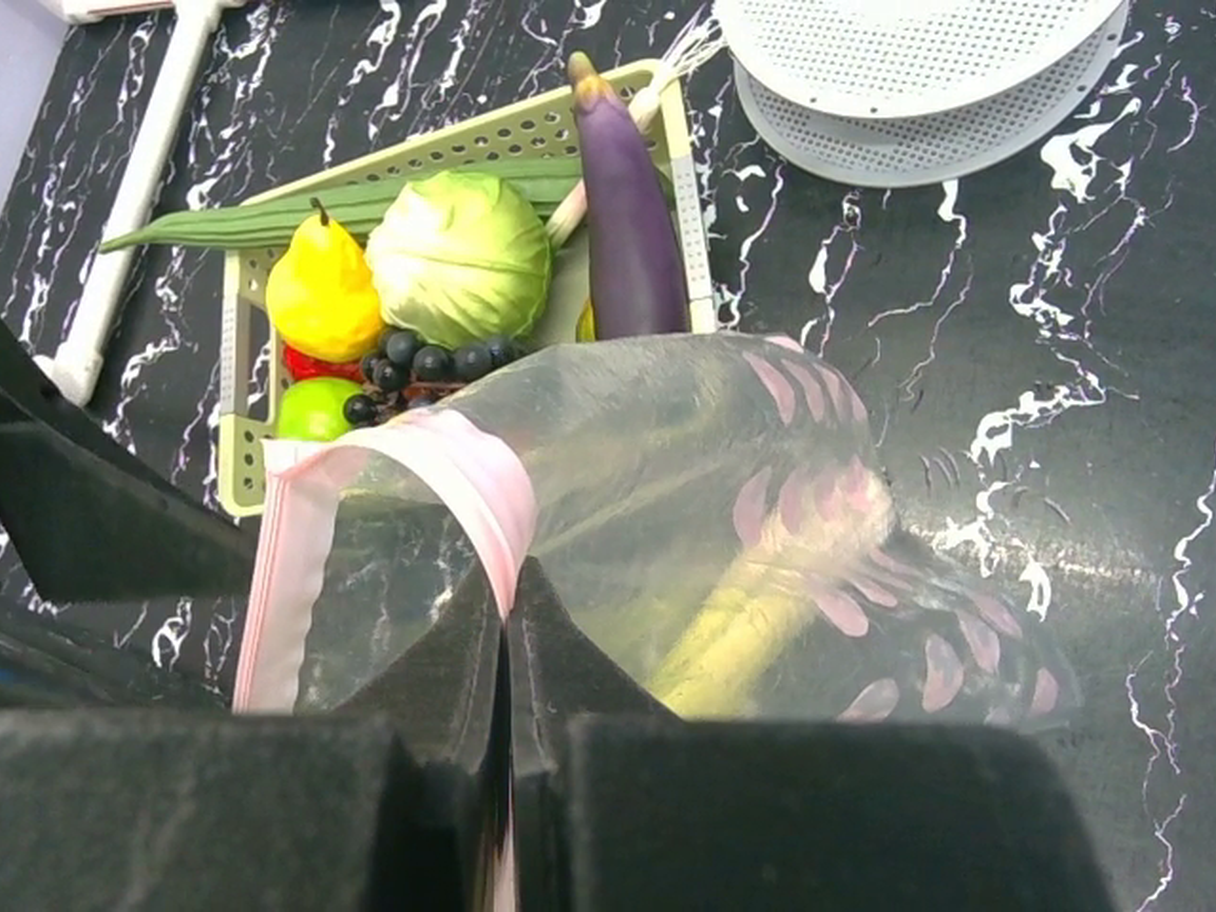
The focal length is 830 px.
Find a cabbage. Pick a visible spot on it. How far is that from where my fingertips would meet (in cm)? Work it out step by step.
Where the fingertips would meet: pixel (505, 570), depth ~ 14.9 cm
Cabbage: pixel (456, 251), depth ~ 41.4 cm
Ahead = object depth - fingertip depth = 41.4 - 14.9 = 26.5 cm
Right of the fingertips ~ -2.8 cm
Down from the fingertips ~ -12.6 cm
Straight-line distance = sqrt(ahead**2 + right**2 + down**2) = sqrt(26.5**2 + (-2.8)**2 + (-12.6)**2) = 29.5 cm
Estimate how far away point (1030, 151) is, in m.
0.425
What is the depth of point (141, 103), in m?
0.734
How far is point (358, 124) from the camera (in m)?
0.621
